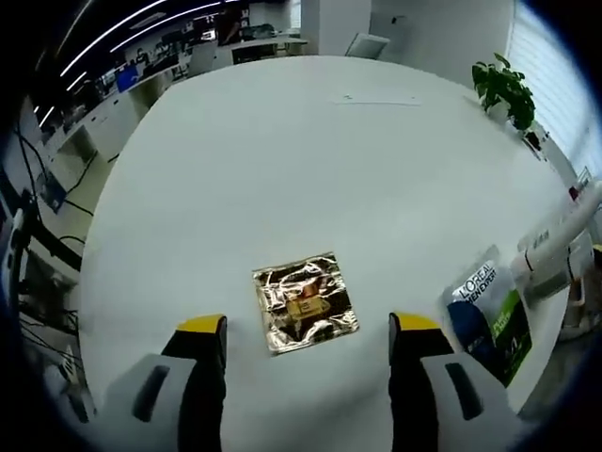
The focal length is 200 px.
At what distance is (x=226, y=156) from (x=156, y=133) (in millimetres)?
235

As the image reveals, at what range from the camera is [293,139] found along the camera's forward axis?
0.24 m

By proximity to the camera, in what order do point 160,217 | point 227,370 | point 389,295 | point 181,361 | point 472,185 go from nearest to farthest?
point 181,361, point 227,370, point 389,295, point 160,217, point 472,185

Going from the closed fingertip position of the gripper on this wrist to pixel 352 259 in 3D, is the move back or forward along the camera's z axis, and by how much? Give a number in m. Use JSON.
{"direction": "forward", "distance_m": 0.029}

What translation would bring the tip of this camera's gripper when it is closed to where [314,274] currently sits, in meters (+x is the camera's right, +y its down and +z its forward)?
(0.009, -0.014, 0.023)

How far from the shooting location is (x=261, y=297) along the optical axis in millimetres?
137

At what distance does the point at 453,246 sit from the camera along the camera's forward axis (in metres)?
0.16

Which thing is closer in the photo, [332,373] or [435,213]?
[332,373]

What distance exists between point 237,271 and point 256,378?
0.274 feet

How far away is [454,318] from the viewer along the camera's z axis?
0.12 meters

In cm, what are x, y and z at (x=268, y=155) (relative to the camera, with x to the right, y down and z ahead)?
(-4.4, -8.2, 22.2)

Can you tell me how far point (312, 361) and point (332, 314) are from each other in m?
0.04

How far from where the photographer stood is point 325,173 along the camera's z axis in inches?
8.07

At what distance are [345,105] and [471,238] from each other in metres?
0.29

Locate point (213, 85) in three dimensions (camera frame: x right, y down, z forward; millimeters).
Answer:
(-263, -403, 421)

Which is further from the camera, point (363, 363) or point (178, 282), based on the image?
point (178, 282)

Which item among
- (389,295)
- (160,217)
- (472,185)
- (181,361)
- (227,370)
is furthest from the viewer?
(472,185)

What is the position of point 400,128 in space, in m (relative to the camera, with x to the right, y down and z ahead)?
(0.154, -0.158, 0.271)

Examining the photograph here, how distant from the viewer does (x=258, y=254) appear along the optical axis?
156 mm

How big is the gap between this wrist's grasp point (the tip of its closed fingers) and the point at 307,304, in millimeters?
12

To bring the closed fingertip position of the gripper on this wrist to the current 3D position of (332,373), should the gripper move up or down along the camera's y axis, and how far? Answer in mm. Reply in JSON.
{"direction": "down", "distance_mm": 50}

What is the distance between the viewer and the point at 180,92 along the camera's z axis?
0.43 meters

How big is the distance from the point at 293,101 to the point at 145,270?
347 millimetres

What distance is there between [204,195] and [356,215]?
0.512ft

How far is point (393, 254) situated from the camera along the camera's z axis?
0.509ft

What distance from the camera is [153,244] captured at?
6.21 inches
